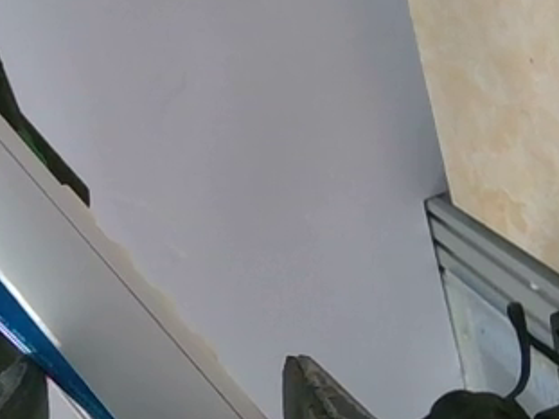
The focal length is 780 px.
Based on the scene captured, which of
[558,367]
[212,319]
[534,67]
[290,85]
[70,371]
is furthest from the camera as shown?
[212,319]

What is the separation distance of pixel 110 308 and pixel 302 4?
1.877ft

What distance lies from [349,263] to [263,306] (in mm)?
91

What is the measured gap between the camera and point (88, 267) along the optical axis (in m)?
0.121

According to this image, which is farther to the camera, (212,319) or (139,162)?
(212,319)

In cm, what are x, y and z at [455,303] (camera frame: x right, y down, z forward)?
(16.5, 9.0, 76.0)

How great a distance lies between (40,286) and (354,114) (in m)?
0.597

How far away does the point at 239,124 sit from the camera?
0.676 m

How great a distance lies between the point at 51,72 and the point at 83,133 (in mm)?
56

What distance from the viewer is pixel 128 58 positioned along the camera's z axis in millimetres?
634

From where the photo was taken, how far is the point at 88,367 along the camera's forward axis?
0.118 metres

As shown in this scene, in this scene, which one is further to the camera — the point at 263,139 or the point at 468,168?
the point at 263,139

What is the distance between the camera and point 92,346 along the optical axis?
0.388ft

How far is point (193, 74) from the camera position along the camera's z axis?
65.2 centimetres

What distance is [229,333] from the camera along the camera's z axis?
0.734 m

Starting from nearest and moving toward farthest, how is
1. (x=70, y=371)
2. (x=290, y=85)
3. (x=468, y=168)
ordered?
1. (x=70, y=371)
2. (x=468, y=168)
3. (x=290, y=85)

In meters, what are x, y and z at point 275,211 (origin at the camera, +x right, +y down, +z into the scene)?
(-0.006, 0.002, 0.709)

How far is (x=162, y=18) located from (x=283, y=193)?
0.186 metres

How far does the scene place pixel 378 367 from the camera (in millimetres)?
790

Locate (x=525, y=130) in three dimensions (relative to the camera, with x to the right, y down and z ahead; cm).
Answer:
(15.5, -5.0, 52.1)

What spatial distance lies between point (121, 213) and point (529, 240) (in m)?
0.329

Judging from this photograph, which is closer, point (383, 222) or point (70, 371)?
point (70, 371)

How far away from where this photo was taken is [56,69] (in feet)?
2.035
